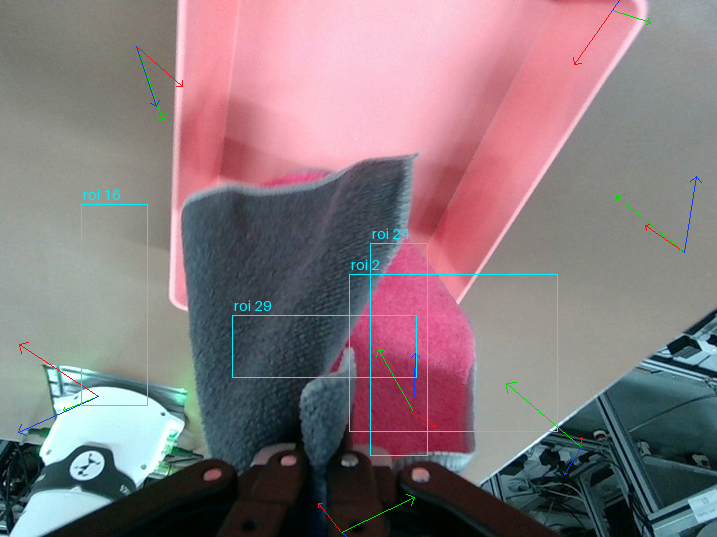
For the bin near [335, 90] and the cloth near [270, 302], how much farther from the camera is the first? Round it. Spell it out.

Seventeen centimetres.

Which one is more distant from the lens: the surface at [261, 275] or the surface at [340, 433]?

The surface at [261, 275].

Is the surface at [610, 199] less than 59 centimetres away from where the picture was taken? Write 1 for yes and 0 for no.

1

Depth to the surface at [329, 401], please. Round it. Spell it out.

Thirteen centimetres.

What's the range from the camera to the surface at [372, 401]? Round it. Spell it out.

Twenty centimetres.

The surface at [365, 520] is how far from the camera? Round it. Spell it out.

Nine centimetres.

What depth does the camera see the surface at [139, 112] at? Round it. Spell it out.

Thirty-seven centimetres.

